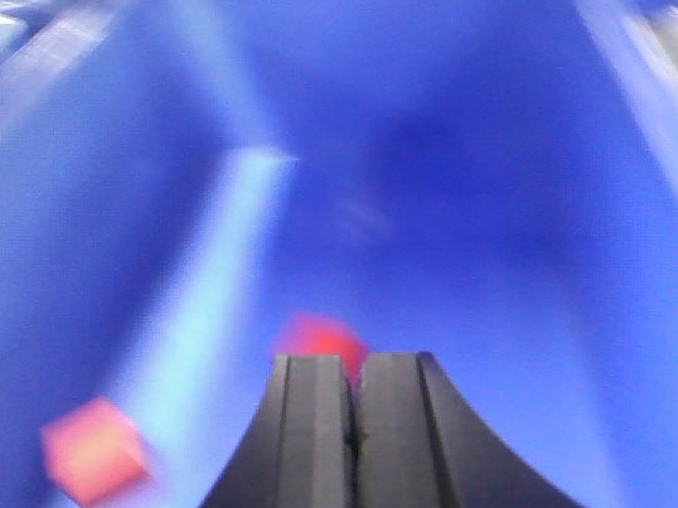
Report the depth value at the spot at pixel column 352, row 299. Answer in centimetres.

43 cm

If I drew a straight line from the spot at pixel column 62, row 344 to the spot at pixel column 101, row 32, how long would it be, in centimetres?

23 cm

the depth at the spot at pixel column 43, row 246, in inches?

15 in

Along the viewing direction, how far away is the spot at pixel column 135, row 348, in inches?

17 in

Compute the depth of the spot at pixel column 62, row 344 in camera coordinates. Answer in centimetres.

40 cm

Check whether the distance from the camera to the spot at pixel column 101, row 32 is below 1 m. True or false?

true

